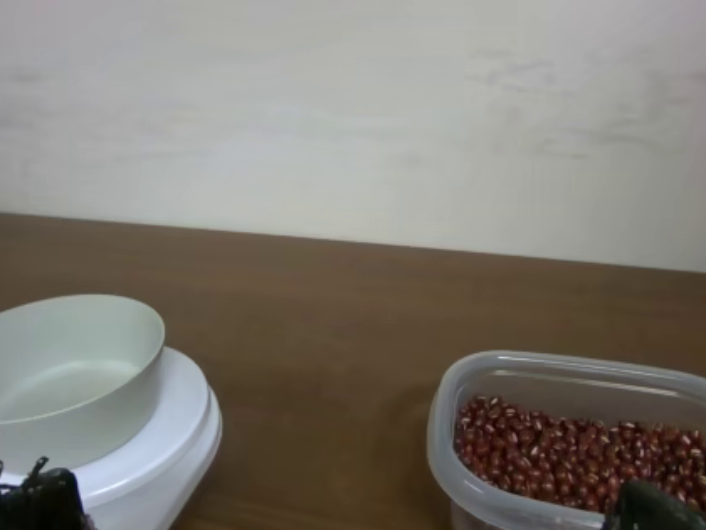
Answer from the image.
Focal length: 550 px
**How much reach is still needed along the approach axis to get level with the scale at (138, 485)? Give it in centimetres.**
That'd be 14.1 cm.

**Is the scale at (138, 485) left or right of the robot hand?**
The scale at (138, 485)? left.

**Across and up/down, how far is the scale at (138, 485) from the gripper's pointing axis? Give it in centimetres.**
Go 10.9 cm left and 12.9 cm down.

